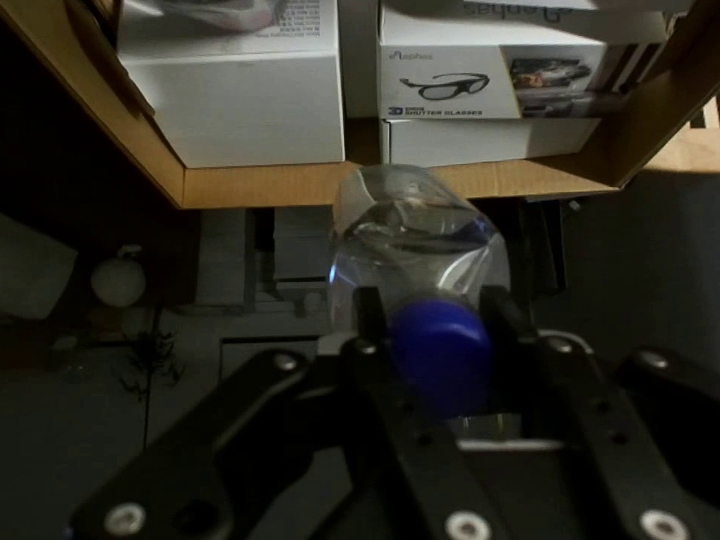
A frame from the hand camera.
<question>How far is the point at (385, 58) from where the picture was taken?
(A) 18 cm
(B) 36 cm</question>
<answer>B</answer>
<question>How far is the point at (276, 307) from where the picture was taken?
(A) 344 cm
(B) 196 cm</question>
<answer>A</answer>
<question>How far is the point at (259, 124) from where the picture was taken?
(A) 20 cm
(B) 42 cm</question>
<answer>B</answer>
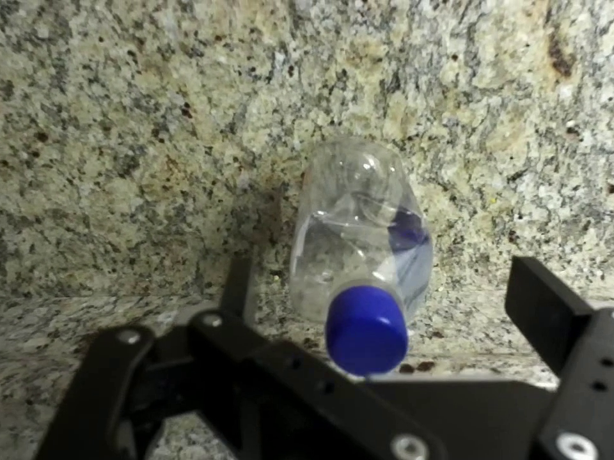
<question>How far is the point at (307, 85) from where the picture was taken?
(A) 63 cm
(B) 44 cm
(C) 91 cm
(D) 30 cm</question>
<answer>D</answer>
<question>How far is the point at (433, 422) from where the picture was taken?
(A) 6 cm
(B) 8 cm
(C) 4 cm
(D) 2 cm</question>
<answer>B</answer>
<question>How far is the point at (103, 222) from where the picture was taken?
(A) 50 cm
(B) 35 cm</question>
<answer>B</answer>
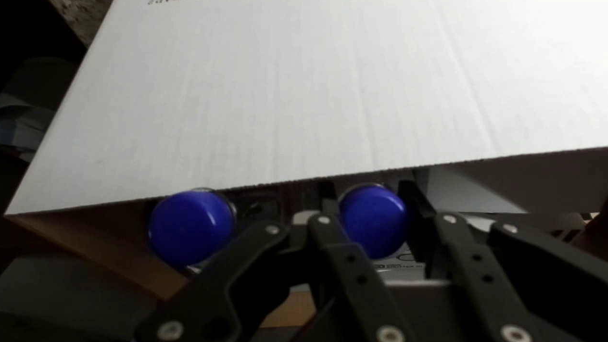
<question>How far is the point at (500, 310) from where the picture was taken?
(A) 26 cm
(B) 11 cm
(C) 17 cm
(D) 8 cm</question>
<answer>D</answer>
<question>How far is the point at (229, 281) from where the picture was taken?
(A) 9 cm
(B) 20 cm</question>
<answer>A</answer>
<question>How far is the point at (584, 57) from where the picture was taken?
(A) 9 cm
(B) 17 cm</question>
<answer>B</answer>
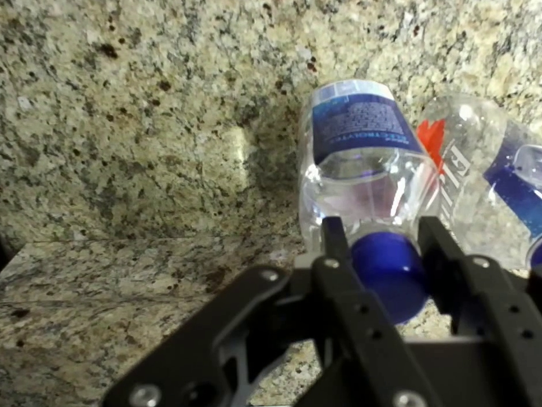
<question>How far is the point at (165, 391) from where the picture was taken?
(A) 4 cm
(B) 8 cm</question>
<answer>B</answer>
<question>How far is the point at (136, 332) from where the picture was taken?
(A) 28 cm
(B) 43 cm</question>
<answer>A</answer>
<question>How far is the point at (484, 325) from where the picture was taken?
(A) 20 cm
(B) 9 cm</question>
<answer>B</answer>
